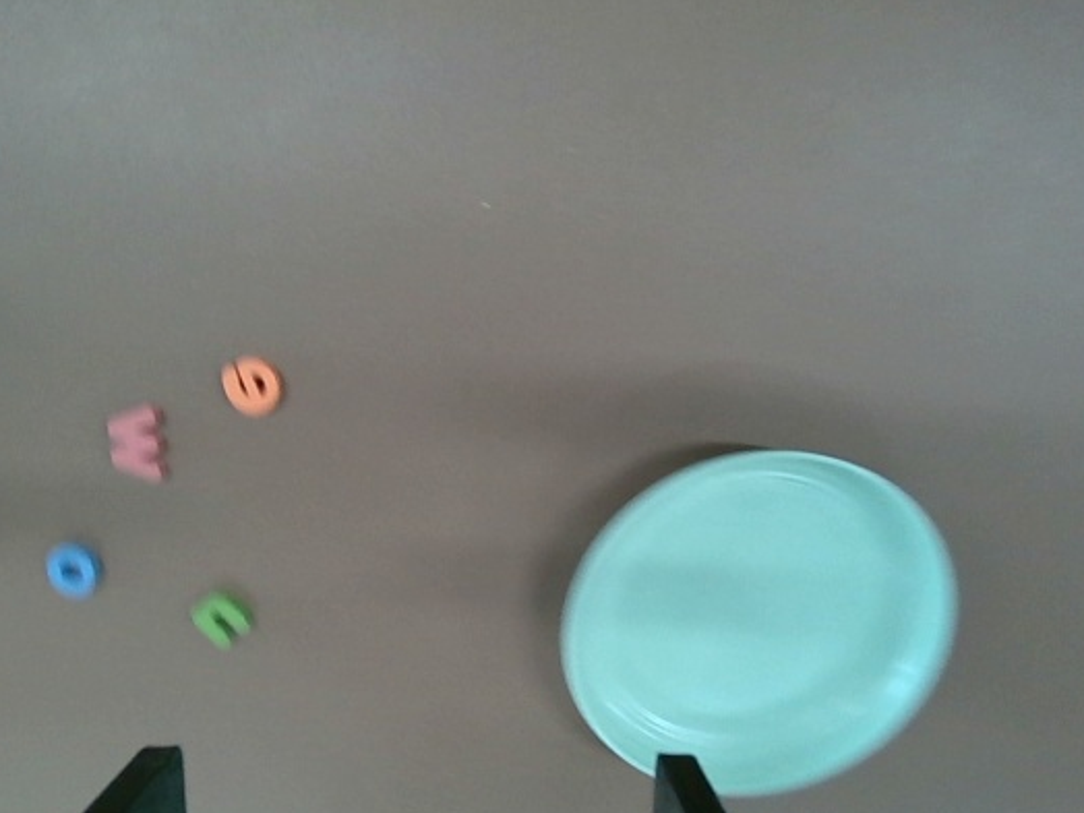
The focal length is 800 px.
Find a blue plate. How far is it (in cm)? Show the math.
Pixel: (760, 619)
Endpoints: (563, 622), (954, 622)
Size in pixels = 954 − 563 = 391 px
True size ≈ 20.2 cm
Depth = focal length × true size / size in pixels = 800 × 20.2 / 391 = 41.3 cm
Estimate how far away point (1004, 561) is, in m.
0.426
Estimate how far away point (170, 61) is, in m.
0.346
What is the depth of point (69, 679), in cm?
44.1
